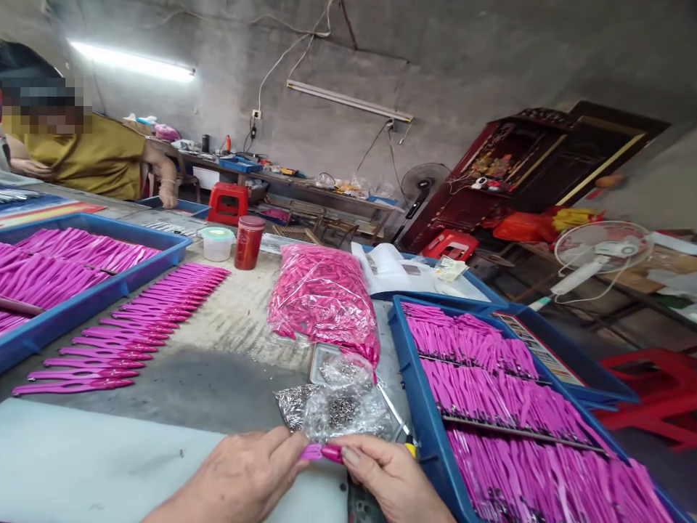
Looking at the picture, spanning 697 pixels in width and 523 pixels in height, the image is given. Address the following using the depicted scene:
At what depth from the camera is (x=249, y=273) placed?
57.9 centimetres

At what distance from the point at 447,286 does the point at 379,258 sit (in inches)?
10.76

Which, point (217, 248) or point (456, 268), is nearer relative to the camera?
point (217, 248)

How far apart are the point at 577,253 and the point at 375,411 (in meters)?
2.14

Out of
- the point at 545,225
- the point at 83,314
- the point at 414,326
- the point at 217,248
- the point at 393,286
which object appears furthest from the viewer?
the point at 545,225

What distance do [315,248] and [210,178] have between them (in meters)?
2.61

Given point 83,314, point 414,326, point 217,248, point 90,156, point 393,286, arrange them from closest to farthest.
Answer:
point 83,314 < point 414,326 < point 217,248 < point 393,286 < point 90,156

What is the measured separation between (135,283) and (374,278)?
1.843 ft

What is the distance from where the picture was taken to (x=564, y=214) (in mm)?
2556

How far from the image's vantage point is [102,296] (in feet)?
1.05

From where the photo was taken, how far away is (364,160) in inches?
100.64

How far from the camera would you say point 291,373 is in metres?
0.36

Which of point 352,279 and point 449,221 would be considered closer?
point 352,279

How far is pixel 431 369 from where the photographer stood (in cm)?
40.6

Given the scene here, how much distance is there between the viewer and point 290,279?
506 millimetres

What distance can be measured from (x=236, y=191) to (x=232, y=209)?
31.74 inches

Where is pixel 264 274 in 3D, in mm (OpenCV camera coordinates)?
(-238, 48, 600)

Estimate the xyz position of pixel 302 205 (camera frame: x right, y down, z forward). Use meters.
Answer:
(-0.464, -0.722, 2.176)

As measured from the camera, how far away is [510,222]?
2354 millimetres

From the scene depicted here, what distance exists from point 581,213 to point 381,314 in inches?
115.40

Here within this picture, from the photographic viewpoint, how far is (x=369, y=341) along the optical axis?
45.4cm

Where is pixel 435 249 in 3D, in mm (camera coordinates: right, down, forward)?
(895, -168, 2595)
